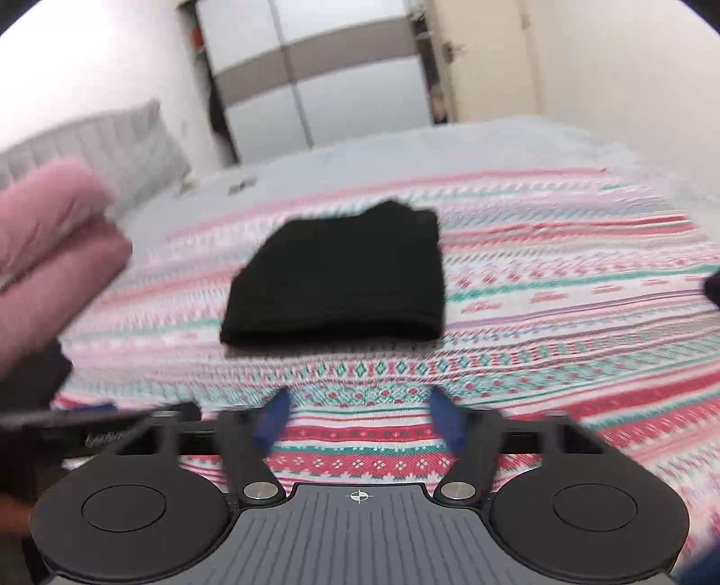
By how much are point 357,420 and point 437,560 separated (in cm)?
20.0

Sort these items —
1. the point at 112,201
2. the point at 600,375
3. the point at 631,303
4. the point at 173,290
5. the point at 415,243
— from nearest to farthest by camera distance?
the point at 600,375 < the point at 631,303 < the point at 415,243 < the point at 173,290 < the point at 112,201

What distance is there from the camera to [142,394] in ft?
1.00

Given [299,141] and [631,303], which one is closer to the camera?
[631,303]

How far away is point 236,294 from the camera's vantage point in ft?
1.21

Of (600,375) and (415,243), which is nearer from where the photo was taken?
(600,375)

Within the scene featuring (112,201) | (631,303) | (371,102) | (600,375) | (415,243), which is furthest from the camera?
(371,102)

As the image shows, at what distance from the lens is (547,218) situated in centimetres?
40.9

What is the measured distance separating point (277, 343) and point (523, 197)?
1.441 ft

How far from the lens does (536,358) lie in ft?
0.77

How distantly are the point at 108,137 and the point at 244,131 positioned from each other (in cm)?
112.6

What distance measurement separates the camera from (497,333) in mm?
269

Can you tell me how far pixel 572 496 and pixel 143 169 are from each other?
189.6cm

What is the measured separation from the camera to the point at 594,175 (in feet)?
1.70

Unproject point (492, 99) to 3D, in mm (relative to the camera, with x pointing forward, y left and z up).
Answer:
(2040, -977, 1621)

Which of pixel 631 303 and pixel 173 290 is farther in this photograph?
pixel 173 290

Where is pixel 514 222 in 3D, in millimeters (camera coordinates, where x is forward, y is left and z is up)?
(419, -208, 124)

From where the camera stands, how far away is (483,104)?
207.6 cm

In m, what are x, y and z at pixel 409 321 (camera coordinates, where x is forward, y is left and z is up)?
(0.278, -0.038, -0.008)

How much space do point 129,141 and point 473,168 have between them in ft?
5.47

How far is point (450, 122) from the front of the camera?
1.89 m

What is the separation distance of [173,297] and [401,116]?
76.38 inches

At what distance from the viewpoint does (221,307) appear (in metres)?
0.42
